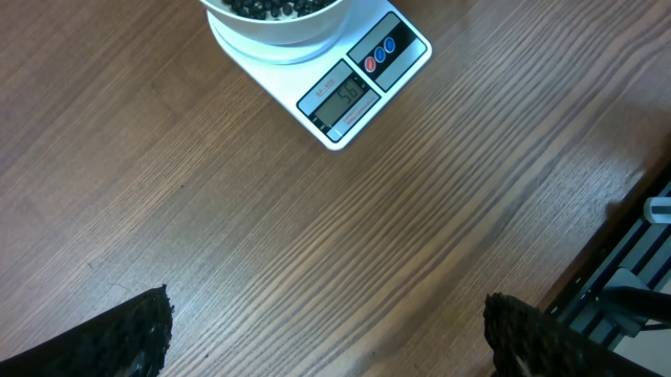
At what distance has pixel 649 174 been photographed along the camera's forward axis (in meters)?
0.346

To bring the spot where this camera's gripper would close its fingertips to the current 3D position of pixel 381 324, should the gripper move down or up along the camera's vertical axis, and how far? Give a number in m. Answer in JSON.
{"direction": "down", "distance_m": 0.095}

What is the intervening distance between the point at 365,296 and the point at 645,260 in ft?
0.910

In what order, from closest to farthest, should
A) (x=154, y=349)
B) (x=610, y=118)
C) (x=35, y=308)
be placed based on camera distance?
(x=154, y=349), (x=35, y=308), (x=610, y=118)

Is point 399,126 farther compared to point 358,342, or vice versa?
point 399,126

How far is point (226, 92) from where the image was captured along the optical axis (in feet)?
1.128

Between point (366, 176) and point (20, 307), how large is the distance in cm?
35.2

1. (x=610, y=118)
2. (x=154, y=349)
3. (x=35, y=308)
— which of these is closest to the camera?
(x=154, y=349)

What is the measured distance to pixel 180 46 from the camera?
0.347 meters

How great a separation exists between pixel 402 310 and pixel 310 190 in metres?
0.146

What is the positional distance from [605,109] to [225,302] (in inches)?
17.03

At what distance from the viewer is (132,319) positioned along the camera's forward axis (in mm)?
78

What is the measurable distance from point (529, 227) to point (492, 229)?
3.9 cm

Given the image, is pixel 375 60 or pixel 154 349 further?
pixel 375 60

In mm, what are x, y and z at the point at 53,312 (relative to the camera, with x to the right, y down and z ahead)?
(-269, 117, 319)

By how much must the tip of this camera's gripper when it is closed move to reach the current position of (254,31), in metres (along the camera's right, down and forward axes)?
(-0.064, -0.158, 0.171)

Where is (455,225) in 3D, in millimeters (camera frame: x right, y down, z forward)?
(117, 36, 336)

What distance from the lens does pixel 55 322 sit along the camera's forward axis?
318 millimetres

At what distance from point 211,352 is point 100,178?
0.201 meters

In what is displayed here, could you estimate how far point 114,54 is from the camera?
0.345 m

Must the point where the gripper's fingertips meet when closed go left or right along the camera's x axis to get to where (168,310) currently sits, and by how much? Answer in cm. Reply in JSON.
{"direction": "left", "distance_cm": 4.7}

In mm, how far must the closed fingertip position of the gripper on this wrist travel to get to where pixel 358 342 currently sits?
255

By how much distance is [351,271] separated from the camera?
1.082 feet

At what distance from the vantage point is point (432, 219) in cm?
33.6

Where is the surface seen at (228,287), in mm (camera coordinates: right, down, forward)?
(-105, 94, 325)

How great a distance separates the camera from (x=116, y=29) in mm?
348

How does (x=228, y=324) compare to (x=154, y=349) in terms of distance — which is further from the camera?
(x=228, y=324)
